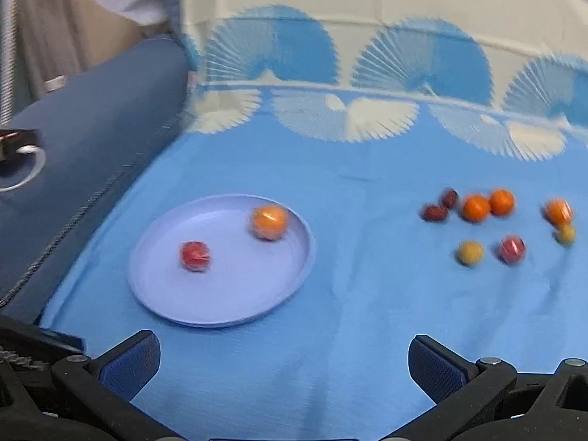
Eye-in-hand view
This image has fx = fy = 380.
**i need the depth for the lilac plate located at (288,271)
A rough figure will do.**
Roughly 0.40 metres.

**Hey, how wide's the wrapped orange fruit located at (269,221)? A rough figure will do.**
Roughly 0.04 metres.

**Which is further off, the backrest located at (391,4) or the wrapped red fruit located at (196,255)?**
The backrest.

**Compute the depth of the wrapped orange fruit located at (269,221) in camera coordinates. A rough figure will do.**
Roughly 0.42 metres.

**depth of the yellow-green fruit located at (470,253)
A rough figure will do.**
Roughly 0.38 metres.

